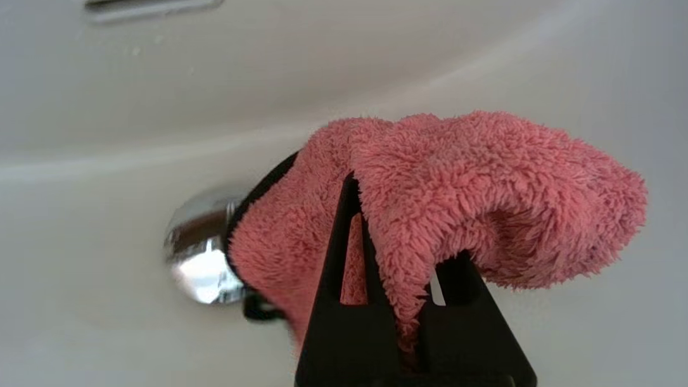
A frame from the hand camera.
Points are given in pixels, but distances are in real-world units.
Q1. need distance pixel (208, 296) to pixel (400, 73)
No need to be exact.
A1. Approx. 7 inches.

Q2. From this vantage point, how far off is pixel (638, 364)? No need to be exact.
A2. Approx. 8 inches.

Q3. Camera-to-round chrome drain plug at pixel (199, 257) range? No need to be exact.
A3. Approx. 9 inches.

